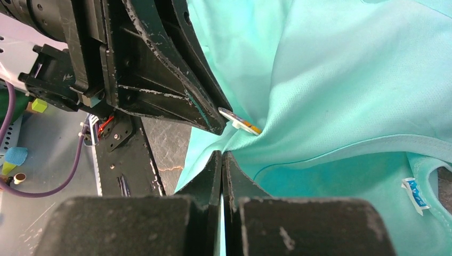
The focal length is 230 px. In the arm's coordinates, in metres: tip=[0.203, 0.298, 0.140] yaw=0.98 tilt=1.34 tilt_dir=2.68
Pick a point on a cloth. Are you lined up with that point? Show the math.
Cloth: at (346, 80)
Going straight down, the gripper lands at: (267, 179)
Gap right in the picture ≈ 0.083 m
Gap up in the picture ≈ 0.058 m
Picture right, in the arm's axes = (cos(yaw), sin(yaw)) = (cos(0.98), sin(0.98)) = (0.557, 0.830)
Picture up, in the arm's axes = (-sin(yaw), cos(yaw)) = (-0.830, 0.557)
Move = gap right · picture right + gap up · picture up = 0.083 · (0.557, 0.830) + 0.058 · (-0.830, 0.557) = (-0.002, 0.101) m
Target = tip + move = (0.203, 0.298) + (-0.002, 0.101) = (0.201, 0.399) m
Length of the move = √((-0.002)² + 0.101²) = 0.101 m
Lined up (within 0.02 m)? 0.101 ≥ 0.02, so no
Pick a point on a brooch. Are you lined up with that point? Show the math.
Brooch: at (240, 122)
Going straight down, the gripper lands at: (267, 179)
Gap right in the picture ≈ 0.012 m, ignoring height (the point only appears left of the landing spot because of the viewpoint)
Gap up in the picture ≈ 0.022 m
Picture right, in the arm's axes = (cos(yaw), sin(yaw)) = (cos(0.98), sin(0.98)) = (0.557, 0.830)
Picture up, in the arm's axes = (-sin(yaw), cos(yaw)) = (-0.830, 0.557)
Move = gap right · picture right + gap up · picture up = 0.012 · (0.557, 0.830) + 0.022 · (-0.830, 0.557) = (-0.012, 0.022) m
Target = tip + move = (0.203, 0.298) + (-0.012, 0.022) = (0.191, 0.320) m
Length of the move = √((-0.012)² + 0.022²) = 0.025 m
Lined up (within 0.02 m)? 0.025 ≥ 0.02, so no
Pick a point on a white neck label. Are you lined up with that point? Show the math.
White neck label: at (416, 192)
Going straight down, the gripper lands at: (267, 179)
Gap right in the picture ≈ 0.115 m
Gap up in the picture ≈ -0.018 m
Picture right, in the arm's axes = (cos(yaw), sin(yaw)) = (cos(0.98), sin(0.98)) = (0.557, 0.830)
Picture up, in the arm's axes = (-sin(yaw), cos(yaw)) = (-0.830, 0.557)
Move = gap right · picture right + gap up · picture up = 0.115 · (0.557, 0.830) + (-0.018) · (-0.830, 0.557) = (0.079, 0.085) m
Target = tip + move = (0.203, 0.298) + (0.079, 0.085) = (0.282, 0.383) m
Length of the move = √(0.079² + 0.085²) = 0.116 m
Lined up (within 0.02 m)? 0.116 ≥ 0.02, so no
